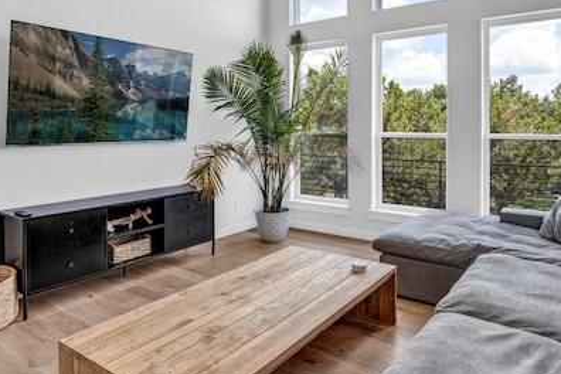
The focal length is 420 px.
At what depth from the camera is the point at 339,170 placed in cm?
501

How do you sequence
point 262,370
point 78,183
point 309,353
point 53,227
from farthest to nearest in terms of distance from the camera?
point 78,183 > point 53,227 > point 309,353 > point 262,370

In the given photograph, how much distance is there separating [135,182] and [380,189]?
260 cm

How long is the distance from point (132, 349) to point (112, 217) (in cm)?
215

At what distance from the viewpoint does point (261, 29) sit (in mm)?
5211

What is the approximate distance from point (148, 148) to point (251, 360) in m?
2.98

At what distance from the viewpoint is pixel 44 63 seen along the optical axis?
10.7ft

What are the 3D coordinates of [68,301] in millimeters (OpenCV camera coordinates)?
(-1577, 836, 3379)

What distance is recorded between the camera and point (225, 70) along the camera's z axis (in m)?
4.76

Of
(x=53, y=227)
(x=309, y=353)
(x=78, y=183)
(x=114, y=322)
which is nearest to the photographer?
(x=114, y=322)

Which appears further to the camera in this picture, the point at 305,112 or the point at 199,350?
the point at 305,112

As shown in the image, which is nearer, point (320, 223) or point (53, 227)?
point (53, 227)

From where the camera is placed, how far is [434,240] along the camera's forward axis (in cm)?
298

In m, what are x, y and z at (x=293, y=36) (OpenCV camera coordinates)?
(0.17, -1.78, 4.71)

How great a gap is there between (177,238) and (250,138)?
60.7 inches

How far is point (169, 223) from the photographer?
12.9 ft

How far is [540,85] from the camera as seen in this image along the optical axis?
3544 mm

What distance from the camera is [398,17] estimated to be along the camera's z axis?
13.8 feet

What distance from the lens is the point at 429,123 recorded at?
4247mm

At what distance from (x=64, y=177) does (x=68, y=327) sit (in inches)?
50.2

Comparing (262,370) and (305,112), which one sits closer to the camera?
(262,370)

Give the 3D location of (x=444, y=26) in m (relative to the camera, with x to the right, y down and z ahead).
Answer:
(1.66, -1.63, 3.95)

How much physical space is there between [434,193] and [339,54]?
187 cm
